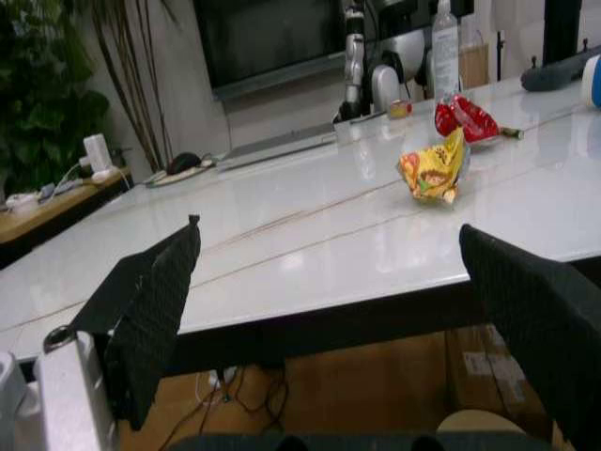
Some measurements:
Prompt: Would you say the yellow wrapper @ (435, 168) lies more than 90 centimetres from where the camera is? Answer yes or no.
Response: no

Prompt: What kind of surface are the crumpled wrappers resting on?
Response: A glossy white table with thin veins

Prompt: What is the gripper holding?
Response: Nothing

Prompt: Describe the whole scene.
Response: A gripper with two dark, ridged fingers is open in front of a glossy white table with thin veins. Crumpled yellow and red wrappers lie on the table, with a clear bottle and some equipment farther back. A dark screen is on the wall, green leaves are at the left, and a cardboard box and cables are on the floor below.

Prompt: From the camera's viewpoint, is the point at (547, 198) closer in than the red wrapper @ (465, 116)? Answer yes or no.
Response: yes

